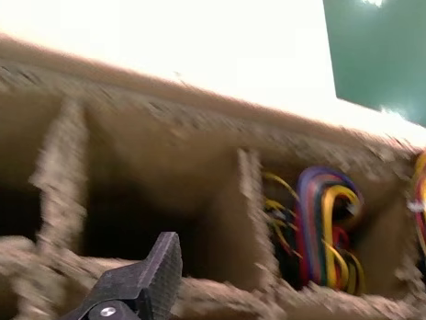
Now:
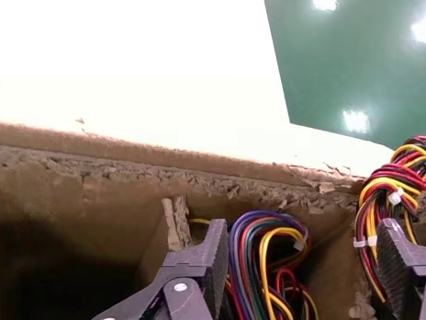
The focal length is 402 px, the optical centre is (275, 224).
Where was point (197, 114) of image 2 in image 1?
[274, 78]
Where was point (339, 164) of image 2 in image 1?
[398, 136]
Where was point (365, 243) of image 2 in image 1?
[420, 208]
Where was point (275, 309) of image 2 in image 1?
[333, 259]
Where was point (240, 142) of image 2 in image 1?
[311, 105]
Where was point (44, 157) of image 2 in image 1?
[146, 102]
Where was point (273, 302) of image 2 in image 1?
[331, 252]
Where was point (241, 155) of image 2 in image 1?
[312, 117]
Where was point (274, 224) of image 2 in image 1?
[336, 183]
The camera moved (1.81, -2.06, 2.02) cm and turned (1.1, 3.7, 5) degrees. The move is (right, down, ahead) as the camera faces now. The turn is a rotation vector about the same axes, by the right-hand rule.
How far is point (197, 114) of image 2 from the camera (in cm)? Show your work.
Same point in image 1: (274, 78)
Lens distortion: small
Corrected for the turn = (274, 78) rotated by (-1.1, -3.7, -5) degrees = (236, 88)
Disparity in x = 236 - 197 = 39 px
Pixels from centre = 236 - 275 = -39 px
Depth = (focal length * move right - pixels from centre * move ahead) / disparity = (402 * 1.81 - (-39) * 2.02) / 39 = (727.62 - (-78.78)) / 39 = 806.4 / 39 = 20.7 cm
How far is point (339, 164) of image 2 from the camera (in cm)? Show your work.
Same point in image 1: (398, 136)
Lens distortion: small
Corrected for the turn = (398, 136) rotated by (-1.1, -3.7, -5) degrees = (362, 136)
Disparity in y = 136 - 164 = -28 px
Pixels from centre = 136 - 224 = -88 px
Depth = (focal length * move down - pixels from centre * move ahead) / disparity = (402 * (-2.06) - (-88) * 2.02) / (-28) = (-828.12 - (-177.76)) / (-28) = -650.36 / (-28) = 23.2 cm
